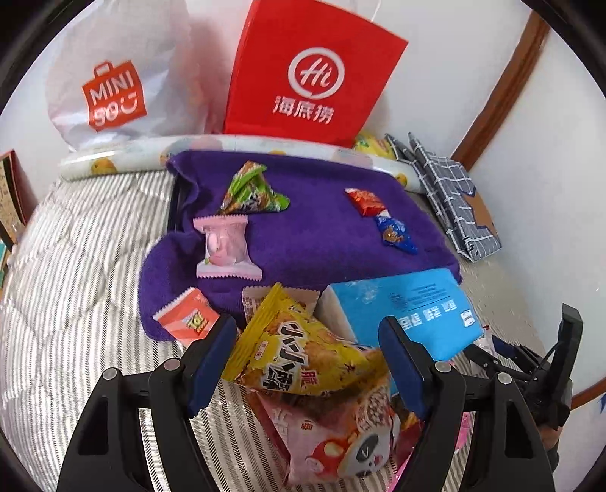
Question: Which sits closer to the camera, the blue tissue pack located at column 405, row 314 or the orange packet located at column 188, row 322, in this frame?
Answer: The orange packet

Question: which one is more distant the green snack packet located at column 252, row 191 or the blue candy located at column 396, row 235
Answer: The blue candy

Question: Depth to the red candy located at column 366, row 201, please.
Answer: 30.4cm

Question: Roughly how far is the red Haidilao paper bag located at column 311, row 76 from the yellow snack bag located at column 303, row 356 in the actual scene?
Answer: 34.2cm

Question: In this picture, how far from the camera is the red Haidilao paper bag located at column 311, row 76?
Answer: 25.9cm

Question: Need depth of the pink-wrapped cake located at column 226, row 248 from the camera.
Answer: 17.5cm

